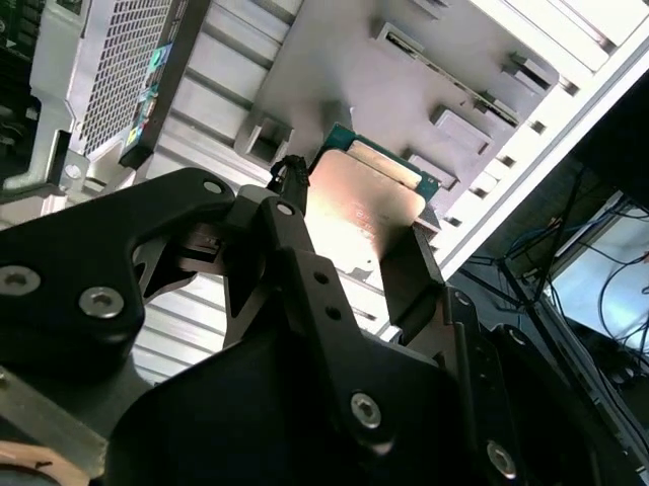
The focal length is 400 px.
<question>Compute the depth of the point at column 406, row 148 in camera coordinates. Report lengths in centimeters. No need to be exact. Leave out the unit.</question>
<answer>37</answer>
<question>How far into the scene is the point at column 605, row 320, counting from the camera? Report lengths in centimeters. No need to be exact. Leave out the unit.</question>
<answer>148</answer>
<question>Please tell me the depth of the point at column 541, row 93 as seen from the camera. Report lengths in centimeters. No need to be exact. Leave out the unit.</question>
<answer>32</answer>
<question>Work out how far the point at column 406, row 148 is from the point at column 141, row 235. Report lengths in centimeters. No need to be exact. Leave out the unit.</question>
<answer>32</answer>
